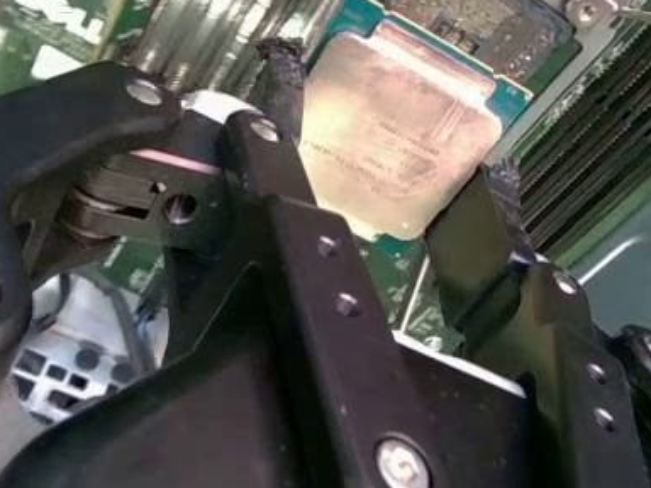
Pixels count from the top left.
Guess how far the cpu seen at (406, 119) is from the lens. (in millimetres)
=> around 139 mm
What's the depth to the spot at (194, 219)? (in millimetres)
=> around 105 mm
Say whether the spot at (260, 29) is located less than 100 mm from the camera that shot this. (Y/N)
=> N
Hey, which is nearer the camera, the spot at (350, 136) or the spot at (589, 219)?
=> the spot at (350, 136)
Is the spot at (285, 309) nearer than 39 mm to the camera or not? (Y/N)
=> N
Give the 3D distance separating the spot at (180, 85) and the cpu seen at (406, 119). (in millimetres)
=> around 89 mm
